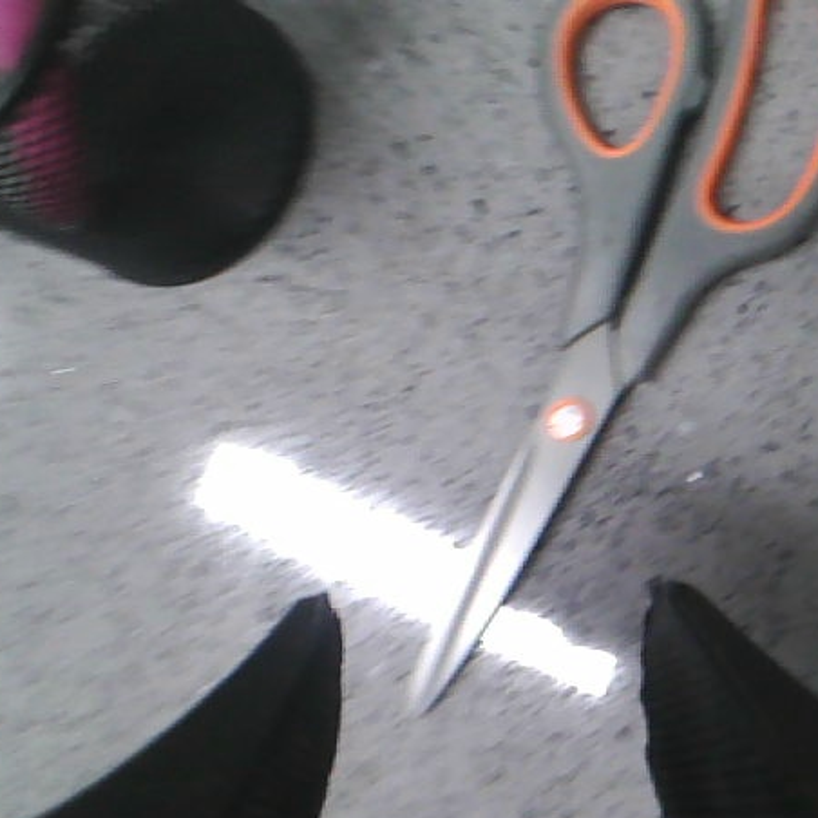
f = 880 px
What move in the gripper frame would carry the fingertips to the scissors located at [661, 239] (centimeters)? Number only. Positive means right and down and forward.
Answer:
(+3.8, -3.7, +10.8)
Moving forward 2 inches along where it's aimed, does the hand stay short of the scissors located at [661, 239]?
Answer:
yes
